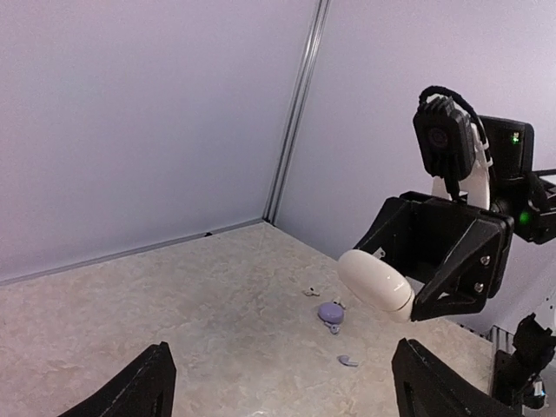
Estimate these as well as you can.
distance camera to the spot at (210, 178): 737 mm
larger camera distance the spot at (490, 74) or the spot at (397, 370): The spot at (490, 74)
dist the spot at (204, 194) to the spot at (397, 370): 699 mm
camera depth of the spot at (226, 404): 328 mm
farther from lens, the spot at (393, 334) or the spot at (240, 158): The spot at (240, 158)
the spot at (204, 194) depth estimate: 743 mm
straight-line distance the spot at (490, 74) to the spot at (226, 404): 814 mm
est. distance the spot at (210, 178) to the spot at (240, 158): 103 mm
